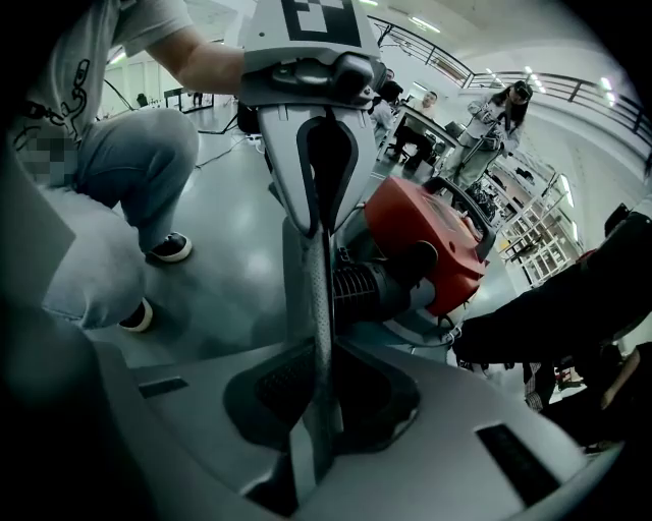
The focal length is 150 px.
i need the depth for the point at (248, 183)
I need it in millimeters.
About 744 millimeters.
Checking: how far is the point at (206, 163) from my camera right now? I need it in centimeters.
About 76.1 centimeters.
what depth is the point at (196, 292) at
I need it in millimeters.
About 404 millimeters.
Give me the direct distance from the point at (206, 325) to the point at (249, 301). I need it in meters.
About 0.151 meters.
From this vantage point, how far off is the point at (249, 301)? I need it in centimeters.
About 44.9 centimeters.
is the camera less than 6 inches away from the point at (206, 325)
No.
